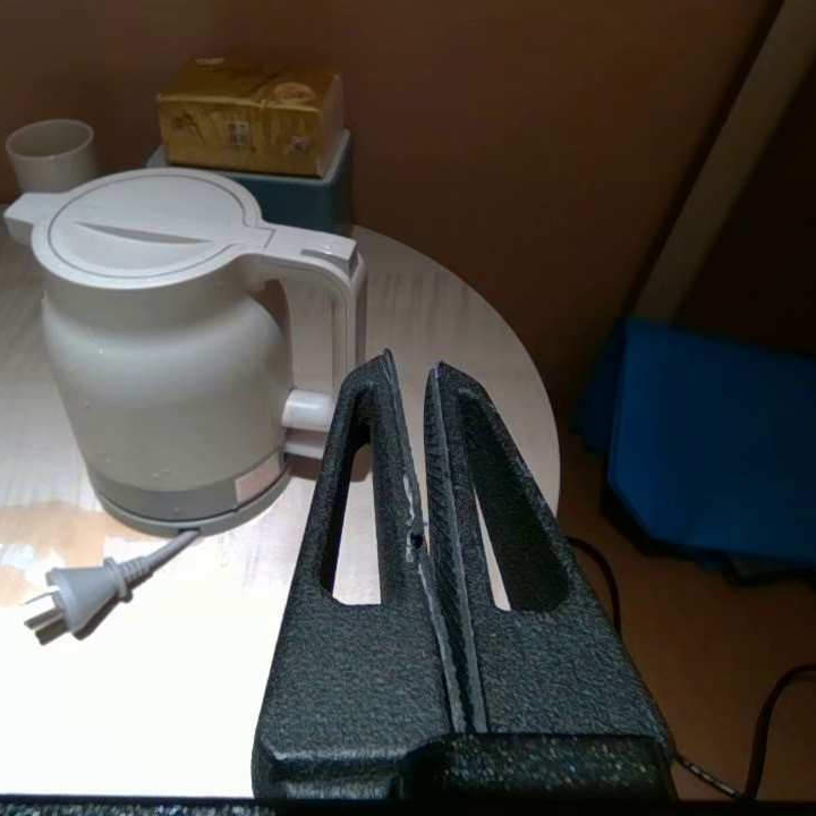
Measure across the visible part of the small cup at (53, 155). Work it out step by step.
Real size: about 6.7 cm
Edges: (11, 161), (94, 151)
Size in pixels = sqrt((94 - 11)^2 + (161 - 151)^2) = 84 px
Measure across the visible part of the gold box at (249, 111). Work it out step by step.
Real size: about 8.9 cm
Edges: (244, 170), (255, 63)
Size in pixels = sqrt((255 - 244)^2 + (170 - 63)^2) = 108 px
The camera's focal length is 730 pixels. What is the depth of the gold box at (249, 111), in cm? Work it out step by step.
Depth = focal length * real size / size in pixels = 730 * 8.9 / 108 = 60.2 cm
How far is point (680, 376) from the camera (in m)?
0.794
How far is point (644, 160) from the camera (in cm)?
75.3
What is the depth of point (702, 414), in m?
0.785
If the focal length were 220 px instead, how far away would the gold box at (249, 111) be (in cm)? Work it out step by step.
Depth = focal length * real size / size in pixels = 220 * 8.9 / 108 = 18.1 cm
